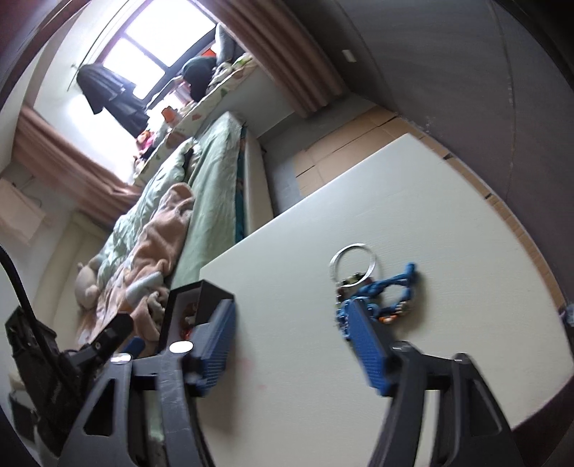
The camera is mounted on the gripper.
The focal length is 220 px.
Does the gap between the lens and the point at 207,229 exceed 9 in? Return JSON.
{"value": true}
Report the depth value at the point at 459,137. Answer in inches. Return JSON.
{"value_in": 21.1}
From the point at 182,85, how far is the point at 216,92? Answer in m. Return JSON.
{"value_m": 0.886}
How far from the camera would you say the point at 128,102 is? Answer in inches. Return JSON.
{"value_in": 53.0}
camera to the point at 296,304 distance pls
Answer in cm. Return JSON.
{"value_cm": 24.4}
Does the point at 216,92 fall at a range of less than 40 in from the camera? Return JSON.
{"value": false}
